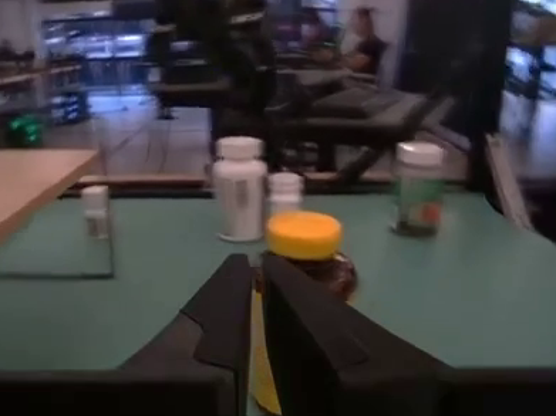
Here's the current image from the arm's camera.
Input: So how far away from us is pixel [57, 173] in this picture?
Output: Estimated at 38.2 centimeters.
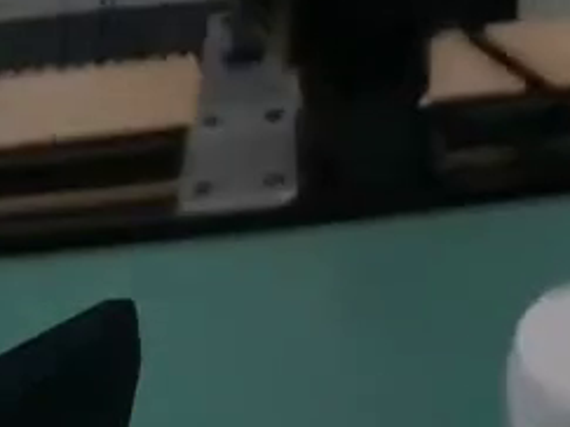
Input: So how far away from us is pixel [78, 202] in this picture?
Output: Estimated at 35.5 centimeters.
